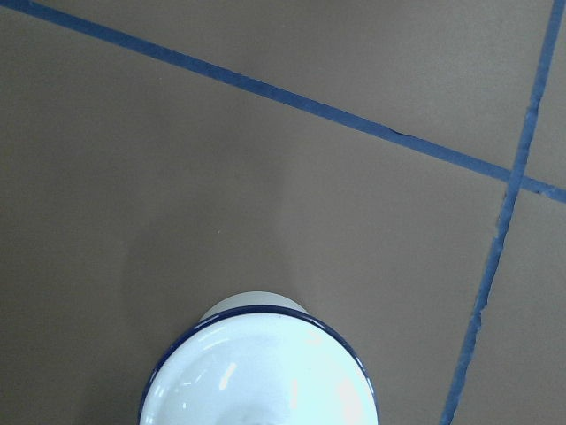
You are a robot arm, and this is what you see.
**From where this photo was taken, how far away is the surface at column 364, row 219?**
Its depth is about 29.8cm.

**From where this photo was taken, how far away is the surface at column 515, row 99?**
Its depth is about 31.1cm.

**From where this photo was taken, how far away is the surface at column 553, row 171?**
Its depth is about 31.0cm.

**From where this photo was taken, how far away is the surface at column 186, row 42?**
Its depth is about 29.4cm.

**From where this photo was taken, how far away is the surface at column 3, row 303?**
Its depth is about 27.5cm.

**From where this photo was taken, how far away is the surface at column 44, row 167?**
Its depth is about 28.2cm.

